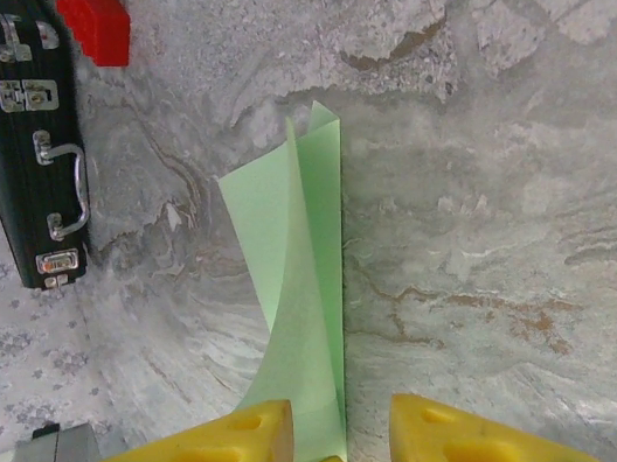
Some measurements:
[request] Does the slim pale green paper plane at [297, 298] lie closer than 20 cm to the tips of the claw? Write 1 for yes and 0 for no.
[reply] 1
